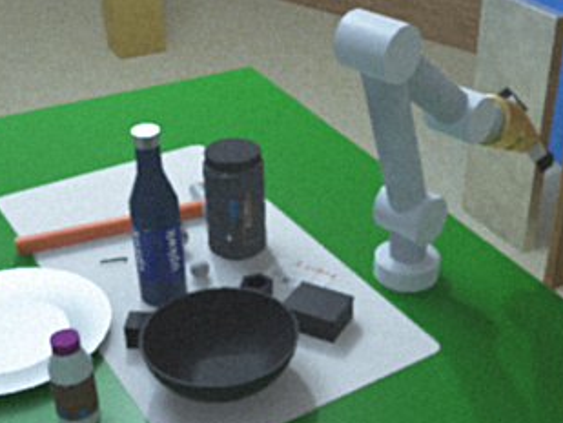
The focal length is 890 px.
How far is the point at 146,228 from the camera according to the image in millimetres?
1069

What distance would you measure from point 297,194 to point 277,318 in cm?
36.7

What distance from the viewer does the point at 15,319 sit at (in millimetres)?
1108

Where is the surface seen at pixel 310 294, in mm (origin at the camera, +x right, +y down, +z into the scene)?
(36, 102, 1088)

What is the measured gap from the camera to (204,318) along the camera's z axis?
1.060 metres

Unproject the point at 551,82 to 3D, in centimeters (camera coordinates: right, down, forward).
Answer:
(79.5, -38.0, 257.0)

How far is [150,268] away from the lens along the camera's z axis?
1.099 meters

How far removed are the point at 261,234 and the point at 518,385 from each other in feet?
1.330

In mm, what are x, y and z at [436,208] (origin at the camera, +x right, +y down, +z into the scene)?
(194, -4, 1099)

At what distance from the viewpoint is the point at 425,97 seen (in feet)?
3.375

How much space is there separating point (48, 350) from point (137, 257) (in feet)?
0.492

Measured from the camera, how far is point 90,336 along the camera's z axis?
1061 mm

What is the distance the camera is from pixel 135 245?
1.094 m

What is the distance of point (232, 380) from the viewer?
1.001 metres

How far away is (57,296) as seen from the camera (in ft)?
3.741
